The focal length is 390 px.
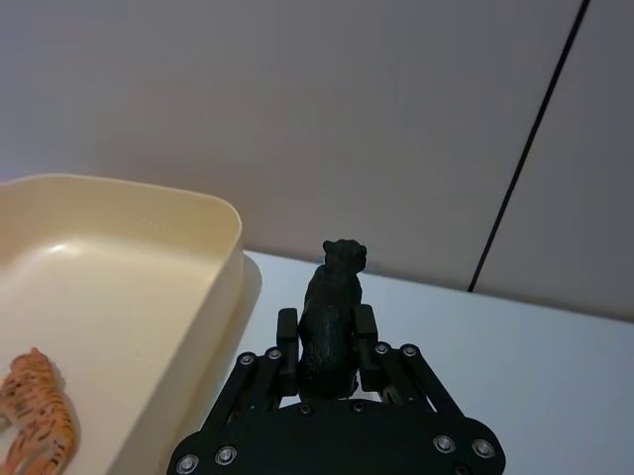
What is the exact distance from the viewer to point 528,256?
1.106ft

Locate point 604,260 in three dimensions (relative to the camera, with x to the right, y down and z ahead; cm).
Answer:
(24.0, 1.9, 32.1)

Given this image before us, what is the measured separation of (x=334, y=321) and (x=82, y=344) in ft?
0.85

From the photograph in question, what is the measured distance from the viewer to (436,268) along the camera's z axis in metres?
0.37

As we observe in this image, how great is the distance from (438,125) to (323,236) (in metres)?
0.15

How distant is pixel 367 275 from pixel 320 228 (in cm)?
6.7

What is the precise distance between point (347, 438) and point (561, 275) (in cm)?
31.9

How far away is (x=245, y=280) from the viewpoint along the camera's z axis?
38.1 cm

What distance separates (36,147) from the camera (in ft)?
1.28

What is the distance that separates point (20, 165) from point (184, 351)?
32.9cm

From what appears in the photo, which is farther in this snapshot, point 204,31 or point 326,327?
point 204,31

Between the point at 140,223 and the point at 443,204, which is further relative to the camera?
the point at 140,223

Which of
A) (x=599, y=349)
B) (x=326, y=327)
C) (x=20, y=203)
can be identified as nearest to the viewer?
(x=326, y=327)

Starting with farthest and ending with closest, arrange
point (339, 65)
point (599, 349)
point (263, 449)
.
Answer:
point (599, 349), point (339, 65), point (263, 449)

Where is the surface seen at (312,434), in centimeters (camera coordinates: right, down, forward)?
(-0.1, 5.3, 10.5)

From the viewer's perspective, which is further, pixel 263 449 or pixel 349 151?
pixel 349 151

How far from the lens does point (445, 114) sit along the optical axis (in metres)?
0.27

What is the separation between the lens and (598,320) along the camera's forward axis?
1.153ft

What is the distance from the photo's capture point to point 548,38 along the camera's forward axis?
0.739 feet

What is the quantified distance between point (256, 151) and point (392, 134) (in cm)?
11.6

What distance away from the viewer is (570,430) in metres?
0.28

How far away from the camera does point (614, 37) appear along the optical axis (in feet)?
0.71

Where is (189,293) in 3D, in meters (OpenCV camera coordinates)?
(-0.116, 0.051, 0.358)
